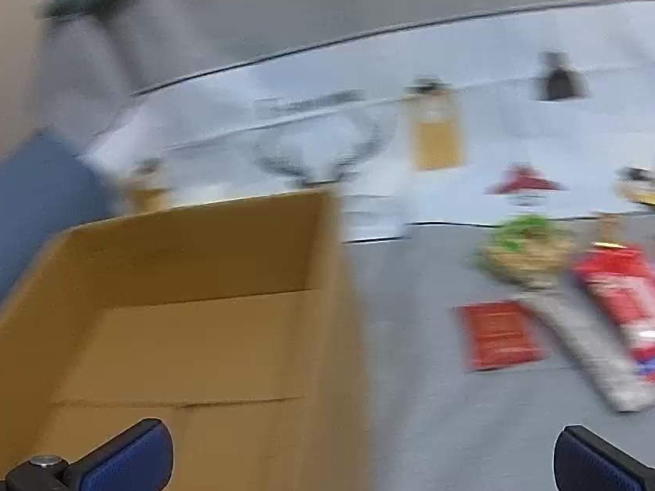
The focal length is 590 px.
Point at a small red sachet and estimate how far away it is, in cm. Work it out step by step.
Position in the image: (500, 337)
Edges: (467, 340), (531, 326)
Apparent span = sqrt((531 - 467)**2 + (340 - 326)**2) = 66 px
Real span ~ 5.6 cm
Distance from the camera = focal length * real span / apparent span = 590 * 5.6 / 66 = 50.1 cm
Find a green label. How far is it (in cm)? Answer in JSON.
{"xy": [527, 247], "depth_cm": 53.2}
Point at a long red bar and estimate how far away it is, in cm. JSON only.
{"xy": [641, 314], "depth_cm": 43.5}
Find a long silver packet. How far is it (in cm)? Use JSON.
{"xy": [594, 349], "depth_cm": 44.0}
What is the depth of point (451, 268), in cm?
57.4
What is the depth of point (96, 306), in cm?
54.8
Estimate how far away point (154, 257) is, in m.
0.519
